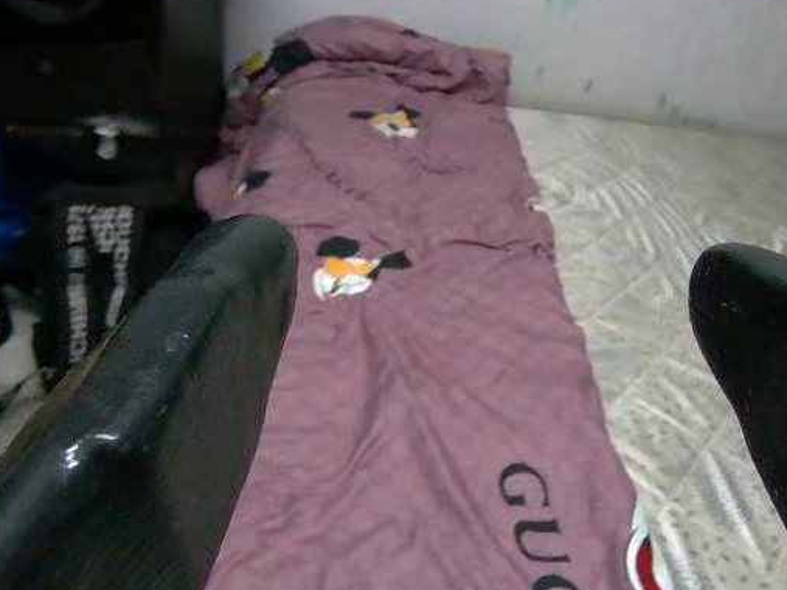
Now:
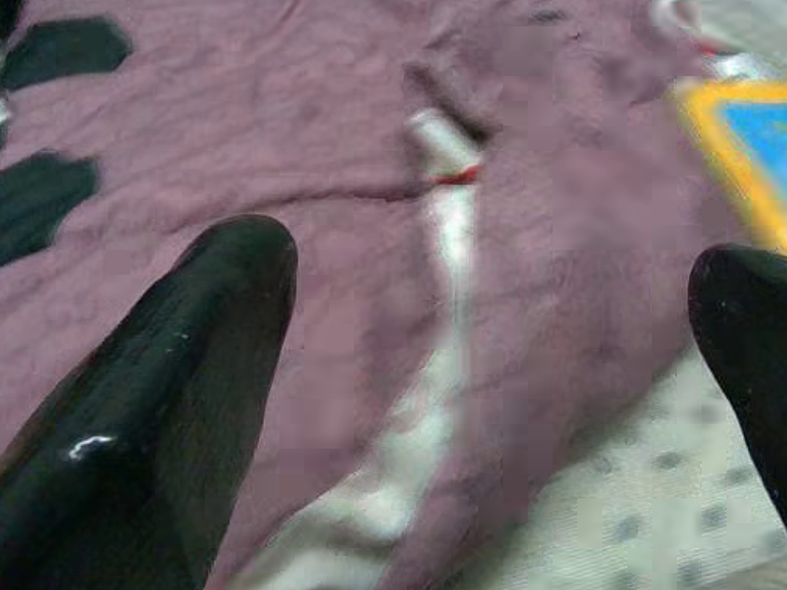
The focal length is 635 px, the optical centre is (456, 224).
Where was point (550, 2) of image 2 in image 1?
[551, 507]
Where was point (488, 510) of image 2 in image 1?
out of view
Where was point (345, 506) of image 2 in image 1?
out of view
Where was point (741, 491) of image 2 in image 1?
out of view
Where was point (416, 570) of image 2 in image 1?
out of view
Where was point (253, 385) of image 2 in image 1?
on the gripper
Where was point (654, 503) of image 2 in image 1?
out of view
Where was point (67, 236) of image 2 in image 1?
out of view
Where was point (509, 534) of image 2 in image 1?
out of view
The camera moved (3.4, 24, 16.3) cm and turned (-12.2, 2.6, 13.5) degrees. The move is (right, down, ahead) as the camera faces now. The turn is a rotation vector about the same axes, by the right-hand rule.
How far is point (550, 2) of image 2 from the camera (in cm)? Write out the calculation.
In image 1: (551, 507)
Lens distortion: small
With the camera's turn undone = (551, 507) rotated by (12.2, -2.6, -13.5) degrees = (561, 333)
Disparity in y = 333 - 2 = 331 px
Pixels from centre = 333 - 224 = 109 px
Depth = (focal length · move down - pixels from centre · move ahead) / disparity = (635 · 24 - 109 · 16.3) / 331 = (15240 - 1776.7) / 331 = 13463.3 / 331 = 40.7 cm
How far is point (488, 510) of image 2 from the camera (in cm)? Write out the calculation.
In image 1: out of view, so can't triangulate
Estimated depth ≈ 14.3 cm
